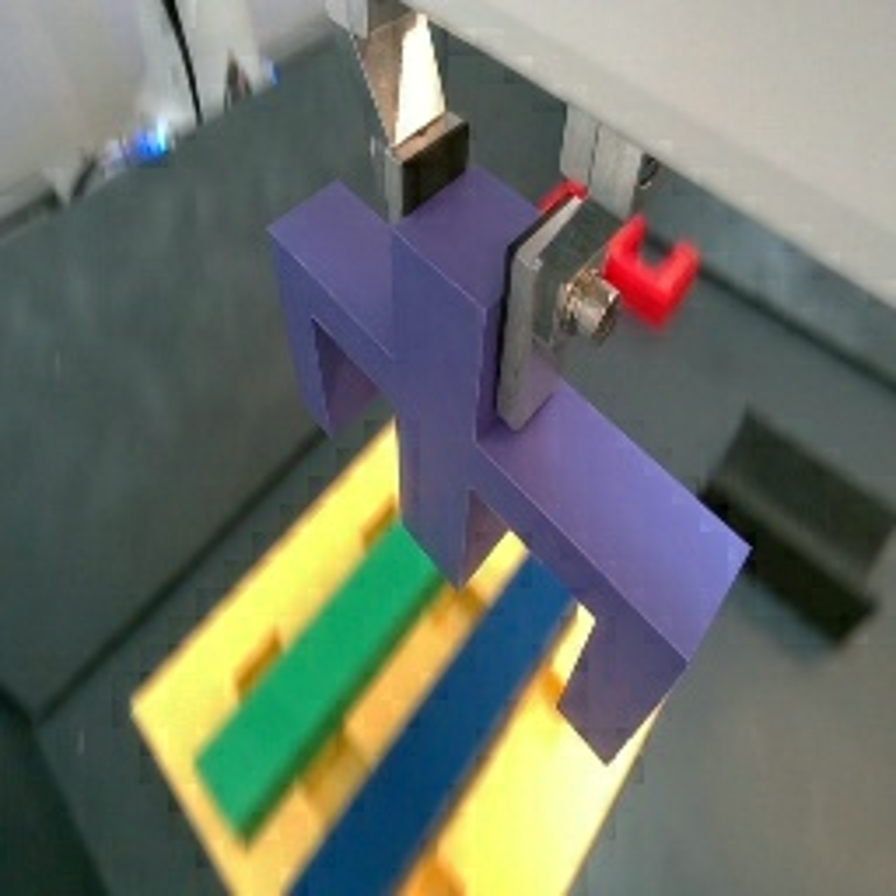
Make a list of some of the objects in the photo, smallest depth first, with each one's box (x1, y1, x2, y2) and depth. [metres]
- blue bar: [290, 560, 574, 896]; 0.281 m
- green bar: [196, 525, 441, 836]; 0.286 m
- yellow board: [133, 427, 648, 896]; 0.295 m
- black plastic part: [704, 413, 896, 640]; 0.426 m
- red plastic part: [602, 217, 700, 326]; 0.533 m

